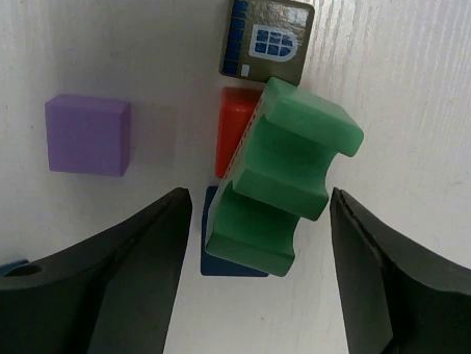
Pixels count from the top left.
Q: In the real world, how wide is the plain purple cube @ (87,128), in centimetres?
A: 3 centimetres
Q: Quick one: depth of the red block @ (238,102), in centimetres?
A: 15 centimetres
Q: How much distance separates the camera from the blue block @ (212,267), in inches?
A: 7 inches
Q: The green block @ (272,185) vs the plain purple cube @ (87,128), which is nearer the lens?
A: The green block
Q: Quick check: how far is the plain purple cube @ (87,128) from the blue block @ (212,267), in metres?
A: 0.08 metres
